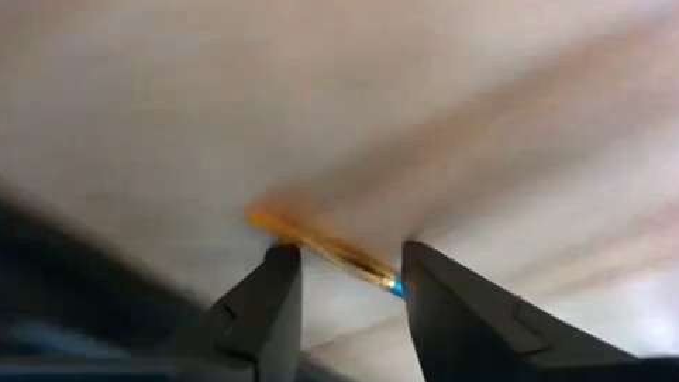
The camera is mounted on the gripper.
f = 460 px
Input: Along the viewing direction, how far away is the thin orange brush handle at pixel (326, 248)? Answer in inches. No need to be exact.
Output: approximately 4 in
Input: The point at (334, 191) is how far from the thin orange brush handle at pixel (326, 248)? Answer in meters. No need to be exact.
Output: approximately 0.02 m
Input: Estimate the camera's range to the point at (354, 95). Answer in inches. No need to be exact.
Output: approximately 3 in
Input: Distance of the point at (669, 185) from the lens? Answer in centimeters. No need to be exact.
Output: approximately 10 cm
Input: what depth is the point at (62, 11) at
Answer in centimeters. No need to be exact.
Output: approximately 6 cm
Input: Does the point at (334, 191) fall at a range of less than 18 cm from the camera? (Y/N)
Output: Y
